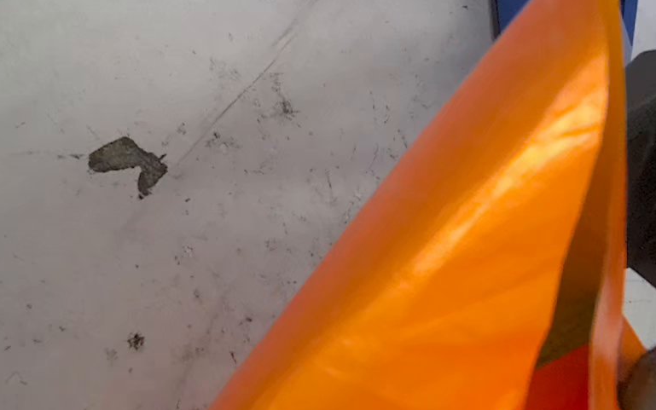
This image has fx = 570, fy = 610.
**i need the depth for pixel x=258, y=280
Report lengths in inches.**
9.7 inches

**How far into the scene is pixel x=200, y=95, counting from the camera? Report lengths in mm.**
274 millimeters

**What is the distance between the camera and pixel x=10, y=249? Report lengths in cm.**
20.3 centimeters

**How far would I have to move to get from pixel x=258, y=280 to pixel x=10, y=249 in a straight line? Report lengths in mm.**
99 millimeters

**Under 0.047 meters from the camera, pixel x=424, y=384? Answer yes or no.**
No

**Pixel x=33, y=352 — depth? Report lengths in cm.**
19.2 centimeters

